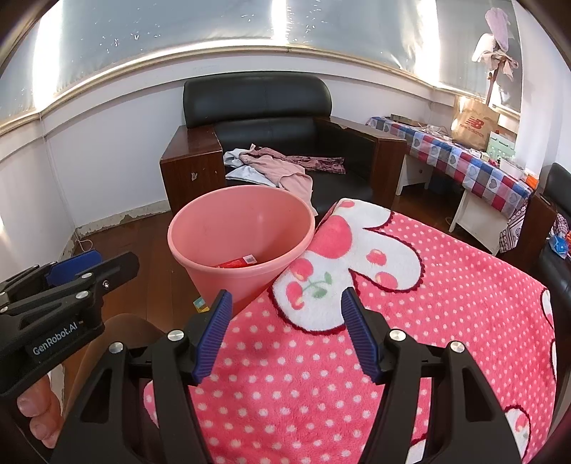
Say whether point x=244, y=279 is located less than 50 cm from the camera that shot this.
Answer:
Yes
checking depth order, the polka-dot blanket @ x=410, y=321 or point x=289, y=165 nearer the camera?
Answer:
The polka-dot blanket @ x=410, y=321
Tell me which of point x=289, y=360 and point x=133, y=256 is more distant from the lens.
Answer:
Point x=289, y=360
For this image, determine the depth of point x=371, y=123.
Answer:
Approximately 149.3 cm
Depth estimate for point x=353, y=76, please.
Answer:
Approximately 119.5 cm
